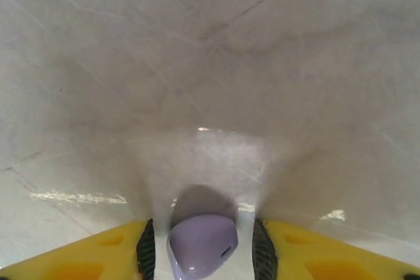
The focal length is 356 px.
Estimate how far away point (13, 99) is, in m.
0.077
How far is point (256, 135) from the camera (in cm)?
7.6
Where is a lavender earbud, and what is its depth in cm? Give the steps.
Location: (203, 244)
Edge pixels: (176, 226), (218, 267)
Apparent size = √((218 - 176)² + (267 - 226)²) = 59 px
True size ≈ 1.5 cm
Distance from the camera = focal length × true size / apparent size = 356 × 1.5 / 59 = 9.1 cm
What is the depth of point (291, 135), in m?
0.075
